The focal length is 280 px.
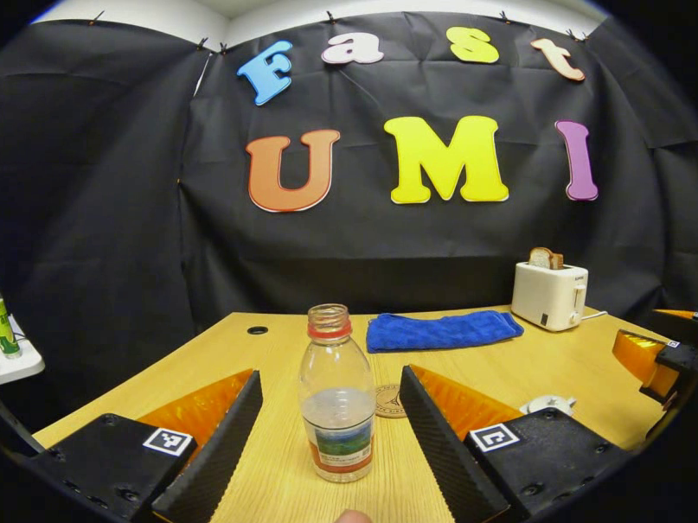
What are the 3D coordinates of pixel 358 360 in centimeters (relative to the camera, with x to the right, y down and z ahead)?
(0.6, 6.9, 15.8)

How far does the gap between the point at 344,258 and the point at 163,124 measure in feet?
2.542

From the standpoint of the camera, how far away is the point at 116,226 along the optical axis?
1.741 ft

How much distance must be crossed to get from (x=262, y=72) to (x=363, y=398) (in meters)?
1.095

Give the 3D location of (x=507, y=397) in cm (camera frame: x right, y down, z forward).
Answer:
(21.7, 20.8, 28.2)

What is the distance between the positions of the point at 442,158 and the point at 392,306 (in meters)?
0.465

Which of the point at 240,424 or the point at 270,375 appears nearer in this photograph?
the point at 240,424

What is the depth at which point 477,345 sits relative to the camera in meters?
0.463

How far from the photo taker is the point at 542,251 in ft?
1.792

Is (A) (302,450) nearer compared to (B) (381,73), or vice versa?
(A) (302,450)

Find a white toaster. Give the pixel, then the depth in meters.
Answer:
(549, 294), 0.474 meters

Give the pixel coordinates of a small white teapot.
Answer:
[548,401]

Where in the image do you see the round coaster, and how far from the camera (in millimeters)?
(390, 402), 300 millimeters

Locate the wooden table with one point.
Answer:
(560, 358)

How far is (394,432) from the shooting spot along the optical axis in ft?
0.793

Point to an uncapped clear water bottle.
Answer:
[336, 392]

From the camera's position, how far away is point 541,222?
62.4 cm

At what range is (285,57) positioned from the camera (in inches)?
27.92

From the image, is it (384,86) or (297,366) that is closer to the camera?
(297,366)

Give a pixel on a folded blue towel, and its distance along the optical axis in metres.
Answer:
(445, 329), 0.503 metres

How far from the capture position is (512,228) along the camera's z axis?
0.637 metres

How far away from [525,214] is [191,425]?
80.5cm

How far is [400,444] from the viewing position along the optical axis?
22.0 cm
